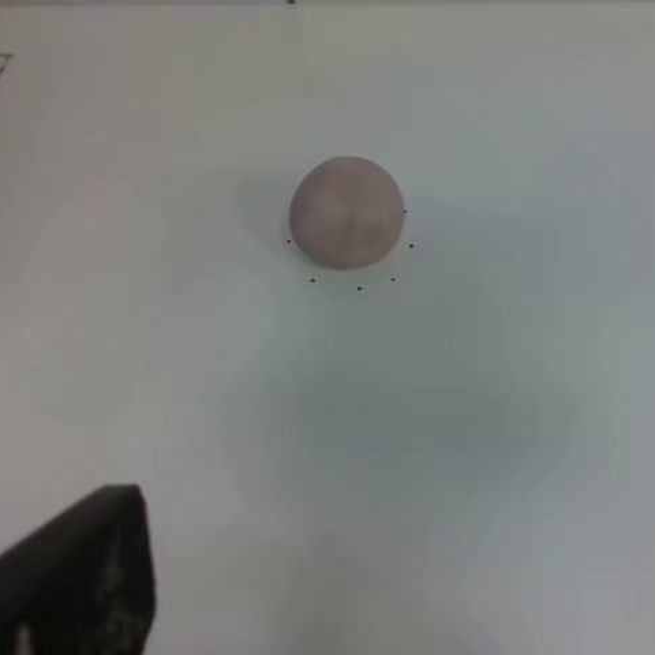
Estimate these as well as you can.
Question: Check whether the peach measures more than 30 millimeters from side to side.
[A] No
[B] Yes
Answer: [B] Yes

